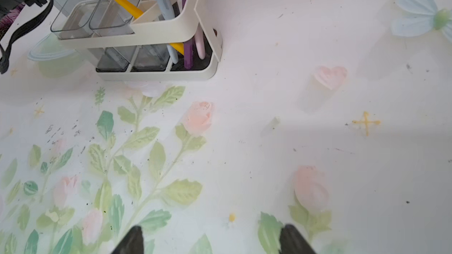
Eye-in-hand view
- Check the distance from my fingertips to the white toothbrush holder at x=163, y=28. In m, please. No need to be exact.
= 0.24
